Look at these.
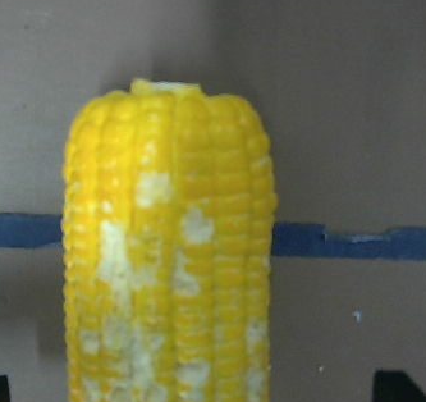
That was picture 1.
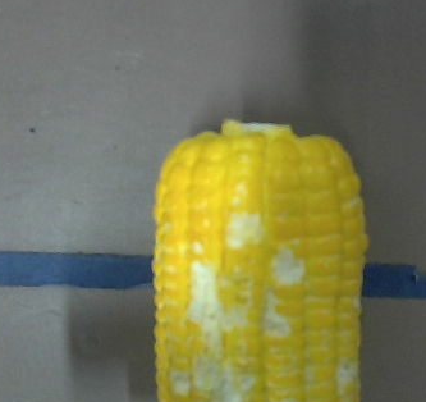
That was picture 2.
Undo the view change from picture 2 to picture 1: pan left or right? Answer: Left.
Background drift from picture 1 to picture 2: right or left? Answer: Right.
